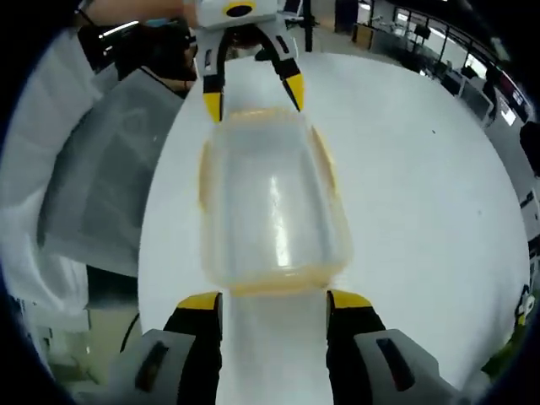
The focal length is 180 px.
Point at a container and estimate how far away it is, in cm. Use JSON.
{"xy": [270, 207], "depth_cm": 19.1}
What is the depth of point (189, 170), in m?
0.25
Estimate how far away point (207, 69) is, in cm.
14.9
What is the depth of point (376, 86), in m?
0.34
